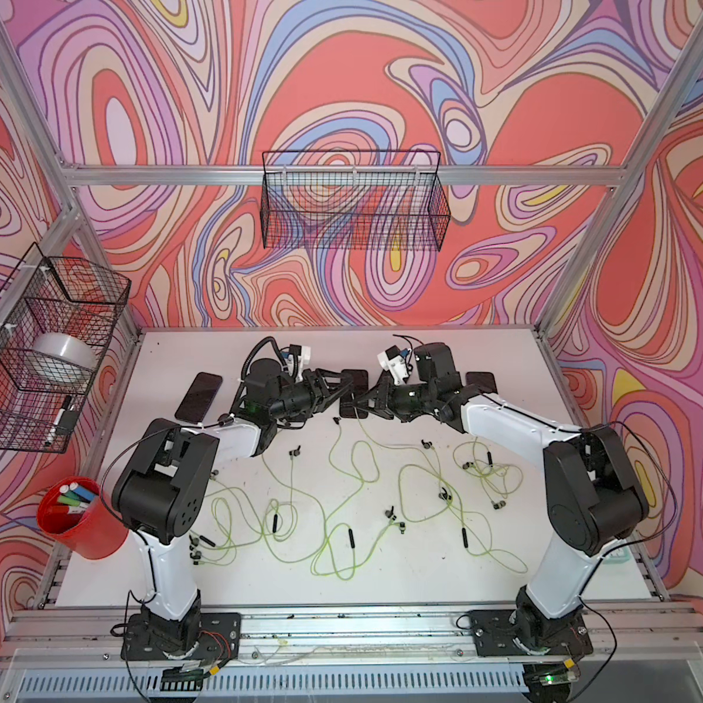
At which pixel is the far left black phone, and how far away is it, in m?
(197, 401), 1.045 m
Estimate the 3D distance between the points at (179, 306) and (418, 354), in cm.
74.0
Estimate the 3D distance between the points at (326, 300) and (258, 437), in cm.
58.4
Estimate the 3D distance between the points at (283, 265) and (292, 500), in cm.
58.2
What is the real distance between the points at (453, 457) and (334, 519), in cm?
30.5
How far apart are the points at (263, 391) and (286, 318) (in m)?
0.54
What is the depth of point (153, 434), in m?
0.54
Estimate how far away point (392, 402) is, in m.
0.81
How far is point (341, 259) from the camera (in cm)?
110.4
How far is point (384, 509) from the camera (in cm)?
89.7
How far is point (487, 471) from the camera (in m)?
0.94
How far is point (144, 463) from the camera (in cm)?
53.0
